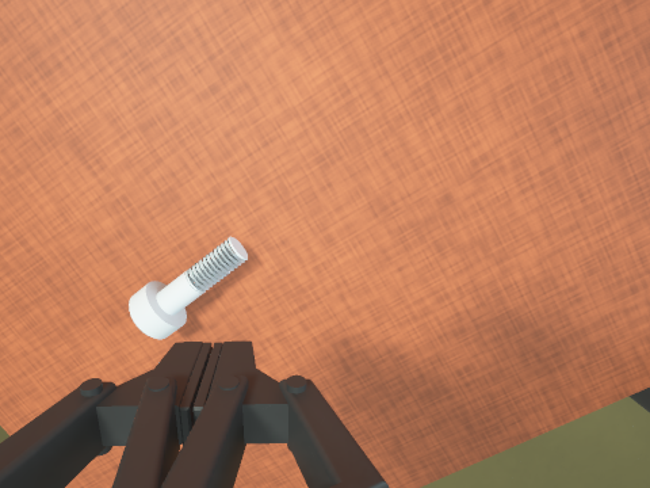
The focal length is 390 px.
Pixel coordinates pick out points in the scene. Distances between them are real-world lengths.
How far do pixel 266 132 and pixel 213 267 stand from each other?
3.02 inches

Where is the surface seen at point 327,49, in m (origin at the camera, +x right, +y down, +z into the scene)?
(0.000, -0.097, 0.196)

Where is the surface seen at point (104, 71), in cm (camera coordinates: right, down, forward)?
(-11.4, -8.9, 19.1)

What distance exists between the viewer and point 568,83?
208mm

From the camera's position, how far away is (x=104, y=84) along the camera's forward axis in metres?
0.192

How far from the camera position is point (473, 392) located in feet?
0.831

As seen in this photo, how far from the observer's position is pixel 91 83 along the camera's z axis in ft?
0.629

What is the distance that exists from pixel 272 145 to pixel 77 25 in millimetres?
114

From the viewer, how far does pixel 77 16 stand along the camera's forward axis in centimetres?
18.4

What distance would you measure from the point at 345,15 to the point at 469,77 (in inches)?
2.71

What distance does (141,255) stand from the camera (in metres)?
0.217

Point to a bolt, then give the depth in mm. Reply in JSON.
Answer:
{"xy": [167, 302], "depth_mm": 202}

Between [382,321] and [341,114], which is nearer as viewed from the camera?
[341,114]

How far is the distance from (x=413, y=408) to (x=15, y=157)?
27.7 centimetres

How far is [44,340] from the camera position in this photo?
0.228 m

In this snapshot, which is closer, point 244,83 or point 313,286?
point 244,83

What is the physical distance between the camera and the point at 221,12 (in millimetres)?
188
